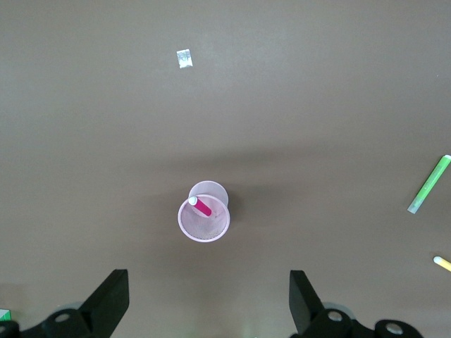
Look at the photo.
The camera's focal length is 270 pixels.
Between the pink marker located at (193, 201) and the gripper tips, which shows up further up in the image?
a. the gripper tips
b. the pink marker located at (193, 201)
b. the pink marker located at (193, 201)

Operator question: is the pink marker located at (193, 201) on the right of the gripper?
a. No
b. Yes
a. No

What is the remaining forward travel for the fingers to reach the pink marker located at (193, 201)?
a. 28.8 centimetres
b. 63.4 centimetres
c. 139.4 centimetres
a. 28.8 centimetres

